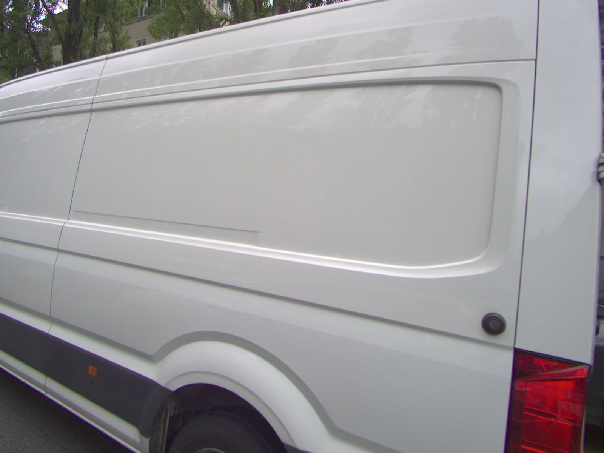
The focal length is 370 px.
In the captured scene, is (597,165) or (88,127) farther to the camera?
(88,127)

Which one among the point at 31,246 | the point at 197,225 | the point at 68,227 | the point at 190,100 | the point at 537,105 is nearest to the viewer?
the point at 537,105

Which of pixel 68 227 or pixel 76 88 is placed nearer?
pixel 68 227

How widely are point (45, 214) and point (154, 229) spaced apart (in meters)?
1.08

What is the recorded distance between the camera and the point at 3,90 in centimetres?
308

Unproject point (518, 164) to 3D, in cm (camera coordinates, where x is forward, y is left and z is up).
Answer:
(125, -70, 19)

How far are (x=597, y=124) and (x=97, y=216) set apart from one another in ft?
7.57

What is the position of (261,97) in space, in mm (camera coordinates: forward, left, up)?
(1528, 166, 505)

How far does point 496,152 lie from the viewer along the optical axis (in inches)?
40.8

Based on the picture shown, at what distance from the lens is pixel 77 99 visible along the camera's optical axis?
2.46m

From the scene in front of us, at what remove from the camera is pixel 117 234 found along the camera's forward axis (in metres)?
2.03

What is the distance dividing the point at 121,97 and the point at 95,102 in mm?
259

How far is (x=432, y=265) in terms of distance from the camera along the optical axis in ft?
4.25

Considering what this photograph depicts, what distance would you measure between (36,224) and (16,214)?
33cm

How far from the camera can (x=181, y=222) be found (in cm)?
171

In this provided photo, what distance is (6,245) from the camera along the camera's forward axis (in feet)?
8.39

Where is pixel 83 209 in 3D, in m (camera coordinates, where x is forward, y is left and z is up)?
(2.24, 1.35, 0.10)

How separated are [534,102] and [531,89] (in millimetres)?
35

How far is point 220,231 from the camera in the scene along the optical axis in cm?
148

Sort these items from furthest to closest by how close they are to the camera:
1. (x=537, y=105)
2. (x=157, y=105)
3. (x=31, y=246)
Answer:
(x=31, y=246), (x=157, y=105), (x=537, y=105)

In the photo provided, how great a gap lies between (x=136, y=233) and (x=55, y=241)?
0.73 m

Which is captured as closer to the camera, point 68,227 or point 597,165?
point 597,165

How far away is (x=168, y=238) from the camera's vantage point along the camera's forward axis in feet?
5.57
